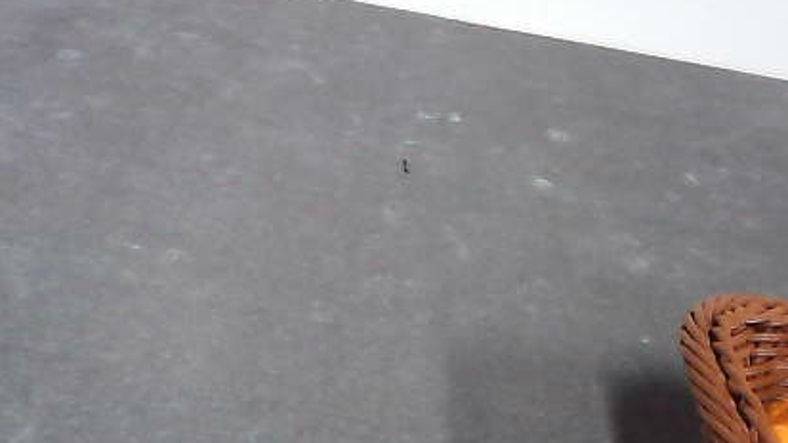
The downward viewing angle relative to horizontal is 29 degrees.
